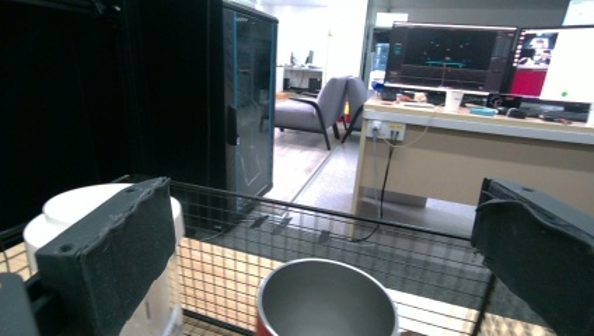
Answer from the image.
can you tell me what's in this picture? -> an open dark gripper is in front of a metal cup and a white container by a black wire grid, with a desk, monitors and grey chairs behind.
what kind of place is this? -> it looks like an office or lab, with desks, monitors and chairs in the background.
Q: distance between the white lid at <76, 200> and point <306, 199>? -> 1.98 meters
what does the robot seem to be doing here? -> the open gripper seems to be lined up with a metal cup, maybe to pick it up.
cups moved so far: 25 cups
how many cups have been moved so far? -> 25 cups have been moved so far.
